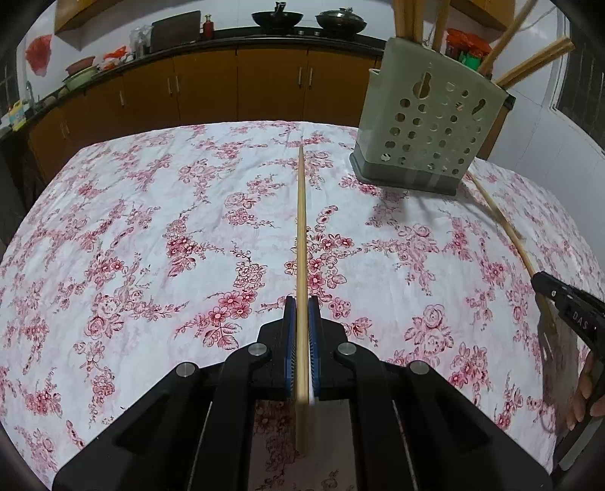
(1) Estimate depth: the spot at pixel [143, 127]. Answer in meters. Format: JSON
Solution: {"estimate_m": 1.130}
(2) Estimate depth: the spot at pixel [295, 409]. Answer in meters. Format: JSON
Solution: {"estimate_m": 0.089}
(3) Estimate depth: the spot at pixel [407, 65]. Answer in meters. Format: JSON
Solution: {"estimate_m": 0.123}
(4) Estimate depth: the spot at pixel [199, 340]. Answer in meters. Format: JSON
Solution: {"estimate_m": 0.113}
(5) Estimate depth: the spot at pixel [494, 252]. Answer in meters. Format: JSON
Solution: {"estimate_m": 0.178}
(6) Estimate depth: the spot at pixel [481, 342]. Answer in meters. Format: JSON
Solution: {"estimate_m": 0.120}
